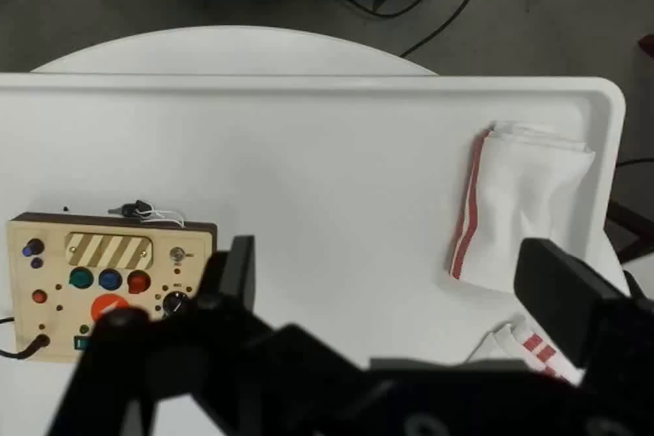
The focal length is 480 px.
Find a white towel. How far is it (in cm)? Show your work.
Position in the image: (530, 164)
Edges: (496, 288), (540, 126)
Apparent span = sqrt((540 - 496)^2 + (288 - 126)^2) = 168 px
Real span ≈ 16.4 cm
Distance from the camera = focal length * real span / apparent span = 480 * 16.4 / 168 = 46.9 cm
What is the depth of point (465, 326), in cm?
51.9
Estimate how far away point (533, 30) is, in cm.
126.4
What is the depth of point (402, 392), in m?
0.08
